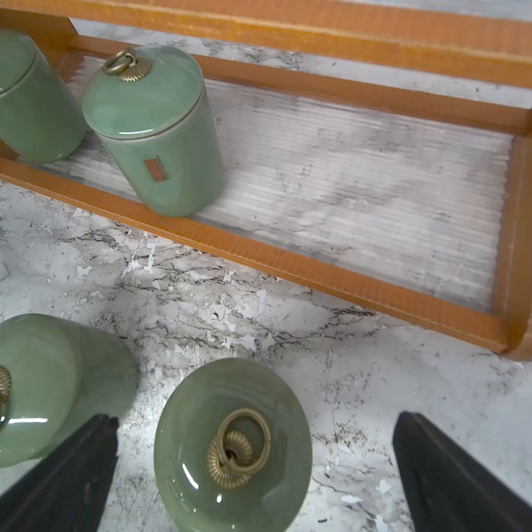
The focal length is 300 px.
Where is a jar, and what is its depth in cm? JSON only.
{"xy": [232, 408], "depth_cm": 13.2}
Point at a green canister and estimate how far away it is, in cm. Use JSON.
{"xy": [5, 84], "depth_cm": 21.8}
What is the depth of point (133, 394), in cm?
22.2
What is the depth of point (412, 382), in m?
0.207
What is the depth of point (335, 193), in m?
0.261
